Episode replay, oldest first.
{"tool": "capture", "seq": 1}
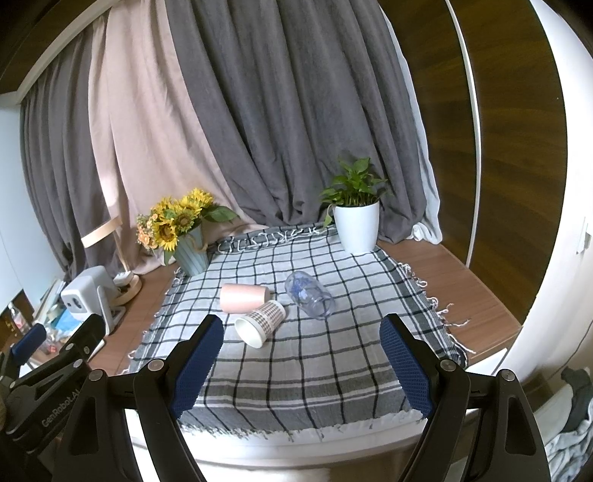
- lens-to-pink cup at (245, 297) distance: 50.8 cm.
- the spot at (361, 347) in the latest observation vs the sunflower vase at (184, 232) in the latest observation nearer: The spot at (361, 347) in the latest observation.
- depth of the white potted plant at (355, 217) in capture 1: 62.5 cm.
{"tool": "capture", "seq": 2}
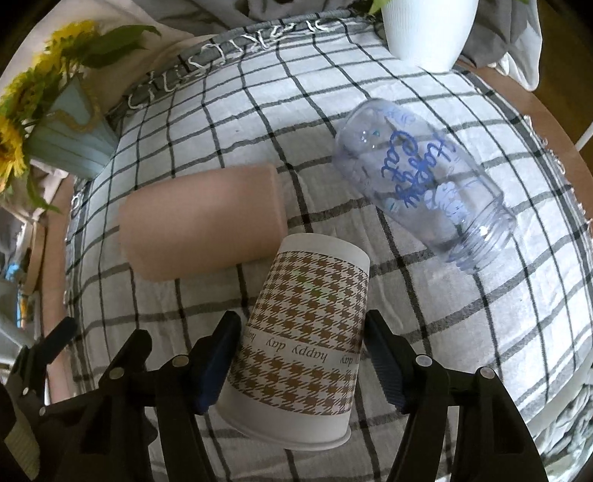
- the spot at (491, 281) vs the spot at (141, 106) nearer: The spot at (491, 281).
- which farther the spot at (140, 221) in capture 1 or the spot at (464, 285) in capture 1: The spot at (140, 221) in capture 1.
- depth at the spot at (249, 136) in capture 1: 68.6 cm.
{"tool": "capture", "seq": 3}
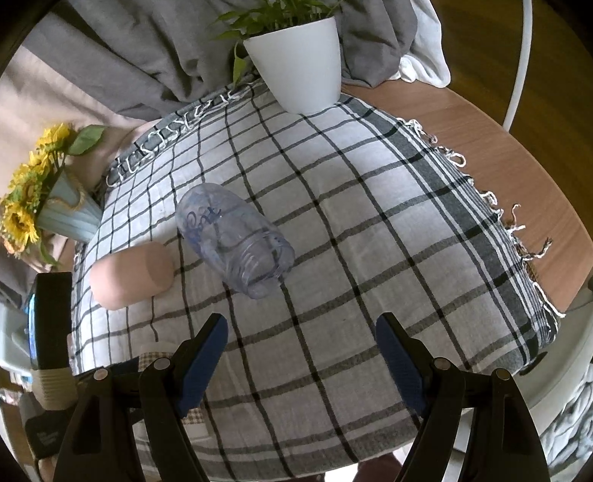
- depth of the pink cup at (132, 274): 20.9 cm.
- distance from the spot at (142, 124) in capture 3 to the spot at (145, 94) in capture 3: 10.9 cm.
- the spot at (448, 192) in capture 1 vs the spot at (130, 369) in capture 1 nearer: The spot at (130, 369) in capture 1.
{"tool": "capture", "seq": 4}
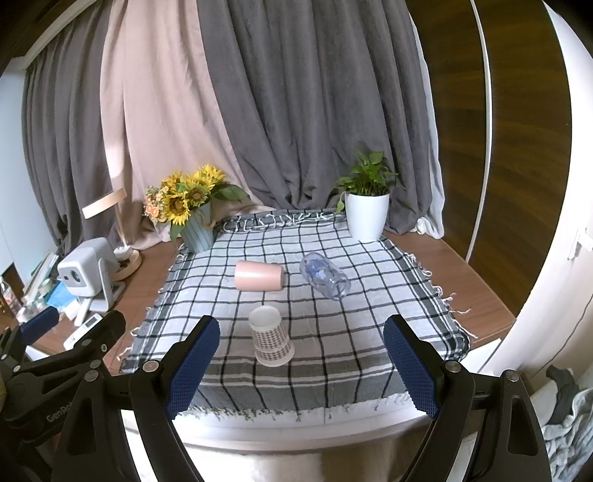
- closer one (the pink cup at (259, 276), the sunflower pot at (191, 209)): The pink cup.
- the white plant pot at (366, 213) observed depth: 65.7 cm.
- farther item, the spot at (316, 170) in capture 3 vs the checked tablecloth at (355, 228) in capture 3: The spot at (316, 170) in capture 3.
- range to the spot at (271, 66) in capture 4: 57.8 cm.
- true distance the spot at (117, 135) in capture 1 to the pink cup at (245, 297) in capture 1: 76.1 cm.
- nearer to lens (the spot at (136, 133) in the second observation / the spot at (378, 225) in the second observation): The spot at (378, 225) in the second observation.
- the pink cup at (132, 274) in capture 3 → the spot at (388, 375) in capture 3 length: 26.8 cm.
